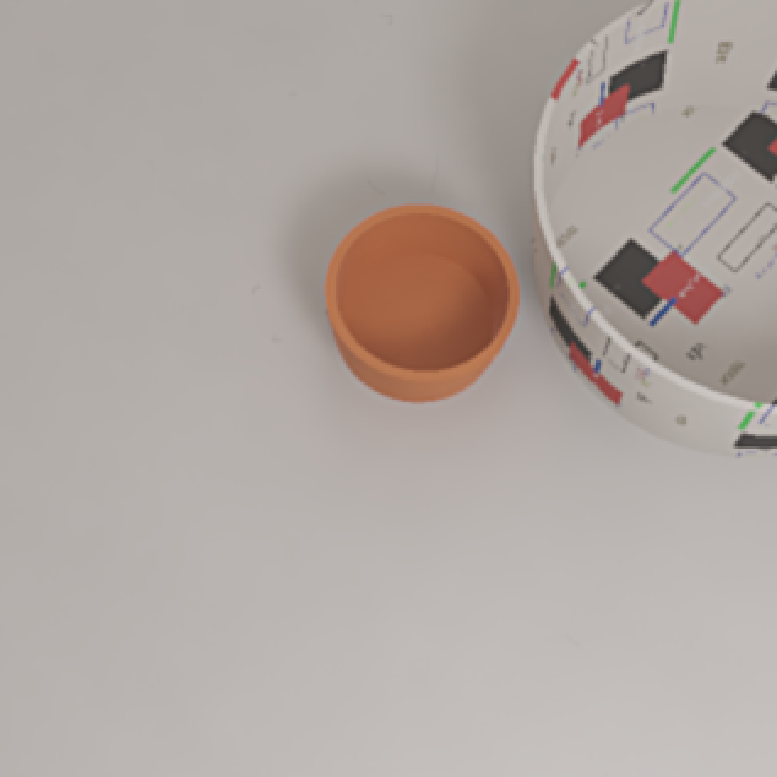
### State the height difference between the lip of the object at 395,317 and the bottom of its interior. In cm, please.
3 cm

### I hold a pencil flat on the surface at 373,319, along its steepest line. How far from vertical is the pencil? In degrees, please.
90°

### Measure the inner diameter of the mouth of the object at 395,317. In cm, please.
7 cm

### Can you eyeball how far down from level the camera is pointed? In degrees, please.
68°

